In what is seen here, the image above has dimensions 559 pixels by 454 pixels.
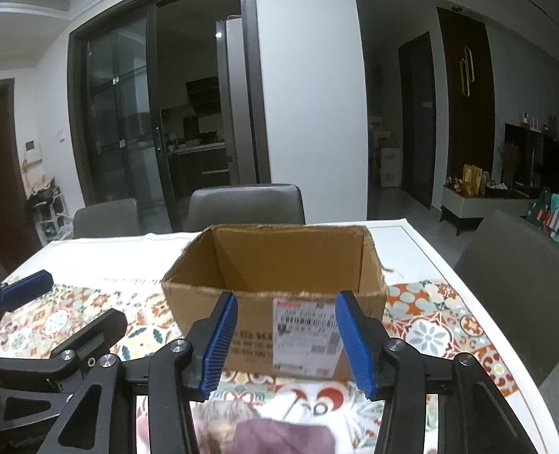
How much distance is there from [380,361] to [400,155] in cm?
364.5

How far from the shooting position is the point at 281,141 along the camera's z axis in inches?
54.54

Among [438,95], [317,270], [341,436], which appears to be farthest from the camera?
[438,95]

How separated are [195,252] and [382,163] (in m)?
3.412

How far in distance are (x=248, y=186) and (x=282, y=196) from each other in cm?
11.7

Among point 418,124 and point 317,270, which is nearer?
point 317,270

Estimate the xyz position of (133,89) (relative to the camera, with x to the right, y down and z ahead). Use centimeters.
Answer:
(-103.6, -97.2, 136.6)

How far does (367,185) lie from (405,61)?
2.455m

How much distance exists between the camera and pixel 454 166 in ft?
6.632

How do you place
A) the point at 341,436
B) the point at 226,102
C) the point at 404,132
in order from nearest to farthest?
the point at 341,436 → the point at 226,102 → the point at 404,132

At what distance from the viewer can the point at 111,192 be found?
1.696 m

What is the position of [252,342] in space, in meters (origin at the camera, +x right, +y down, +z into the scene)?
(-0.030, 0.125, 0.253)

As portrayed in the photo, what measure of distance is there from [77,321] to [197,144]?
3.469 metres

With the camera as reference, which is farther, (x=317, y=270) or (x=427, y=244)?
(x=427, y=244)

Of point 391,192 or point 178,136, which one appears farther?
point 178,136

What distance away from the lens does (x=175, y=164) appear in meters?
3.387

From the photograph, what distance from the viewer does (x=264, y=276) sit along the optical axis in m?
0.386

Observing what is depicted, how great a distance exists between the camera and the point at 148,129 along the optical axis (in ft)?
4.916

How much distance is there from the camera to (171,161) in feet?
11.069

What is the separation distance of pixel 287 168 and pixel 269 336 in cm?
129.3

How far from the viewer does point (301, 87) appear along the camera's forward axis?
4.101 feet

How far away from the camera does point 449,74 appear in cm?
165.7

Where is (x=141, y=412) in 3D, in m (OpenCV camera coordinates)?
(-0.179, 0.237, 0.220)
